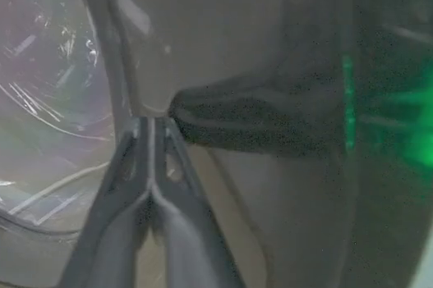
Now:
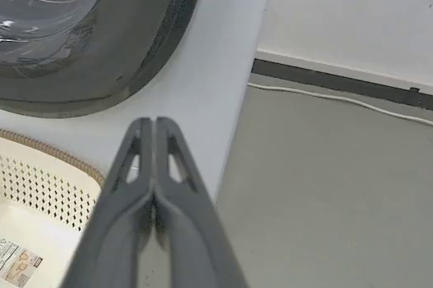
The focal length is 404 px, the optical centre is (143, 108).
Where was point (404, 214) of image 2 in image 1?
out of view
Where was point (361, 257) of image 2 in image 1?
out of view
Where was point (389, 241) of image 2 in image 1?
out of view
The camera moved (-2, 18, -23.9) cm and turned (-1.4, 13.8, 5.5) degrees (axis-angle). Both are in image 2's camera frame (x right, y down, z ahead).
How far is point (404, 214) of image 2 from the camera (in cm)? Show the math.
In image 1: out of view, so can't triangulate
Depth: about 72.3 cm
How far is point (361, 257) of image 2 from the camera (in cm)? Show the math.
In image 1: out of view, so can't triangulate
Depth: about 65.6 cm
